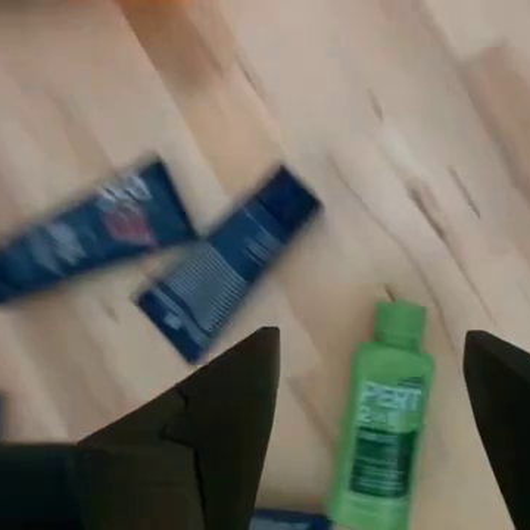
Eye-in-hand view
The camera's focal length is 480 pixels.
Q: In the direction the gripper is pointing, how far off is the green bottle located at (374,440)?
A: Roughly 2.7 inches ahead of the tips.
